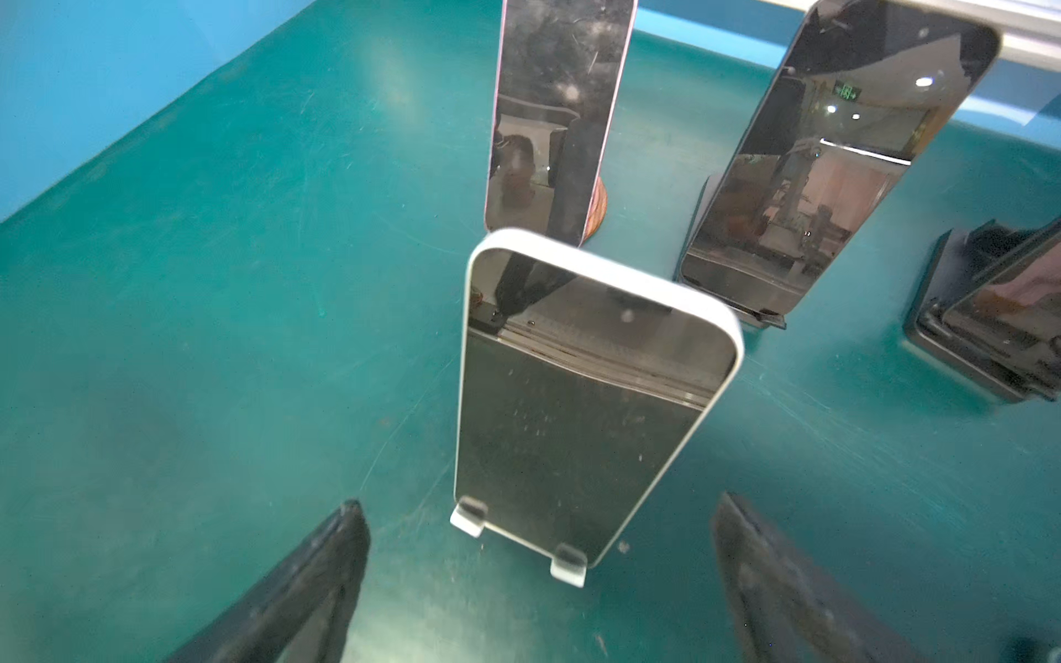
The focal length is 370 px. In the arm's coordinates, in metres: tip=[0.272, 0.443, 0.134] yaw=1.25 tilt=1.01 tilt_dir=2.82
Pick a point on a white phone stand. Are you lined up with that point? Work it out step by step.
White phone stand: at (568, 565)
Spot straight below the gripper: (528, 546)
Offset right in the picture ≈ 0.019 m
Offset up in the picture ≈ -0.007 m
Picture right, in the arm's axes = (cos(yaw), sin(yaw)) = (cos(1.25), sin(1.25)) = (0.315, 0.949)
Picture up, in the arm's axes = (-sin(yaw), cos(yaw)) = (-0.949, 0.315)
Move = offset right · picture right + offset up · picture up = 0.019 · (0.315, 0.949) + (-0.007) · (-0.949, 0.315) = (0.013, 0.016) m
Target = tip + move = (0.272, 0.443) + (0.013, 0.016) = (0.285, 0.459) m
Length of the move = √(0.013² + 0.016²) = 0.021 m
Lined up (within 0.02 m)? 0.021 ≥ 0.02, so no
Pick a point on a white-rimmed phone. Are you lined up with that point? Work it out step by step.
White-rimmed phone: at (586, 402)
Spot straight below the gripper: (528, 546)
Offset right in the picture ≈ 0.019 m
Offset up in the picture ≈ 0.038 m
Picture right, in the arm's axes = (cos(yaw), sin(yaw)) = (cos(1.25), sin(1.25)) = (0.315, 0.949)
Picture up, in the arm's axes = (-sin(yaw), cos(yaw)) = (-0.949, 0.315)
Move = offset right · picture right + offset up · picture up = 0.019 · (0.315, 0.949) + 0.038 · (-0.949, 0.315) = (-0.030, 0.030) m
Target = tip + move = (0.272, 0.443) + (-0.030, 0.030) = (0.242, 0.473) m
Length of the move = √((-0.030)² + 0.030²) = 0.042 m
Lined up (within 0.02 m)? 0.042 ≥ 0.02, so no
